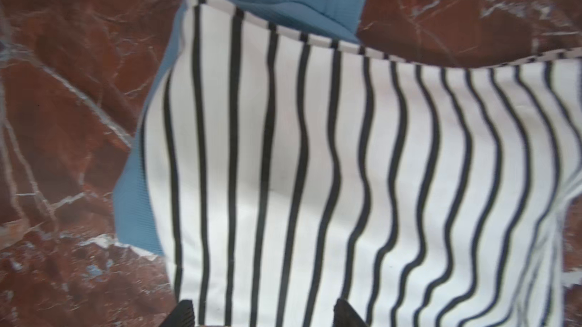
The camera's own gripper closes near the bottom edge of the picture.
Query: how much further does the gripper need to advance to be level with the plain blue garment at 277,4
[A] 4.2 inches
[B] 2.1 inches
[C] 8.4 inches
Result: [A]
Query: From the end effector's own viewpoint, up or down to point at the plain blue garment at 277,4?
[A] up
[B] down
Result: [A]
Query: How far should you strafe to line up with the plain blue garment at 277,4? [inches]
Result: right 0.4 inches
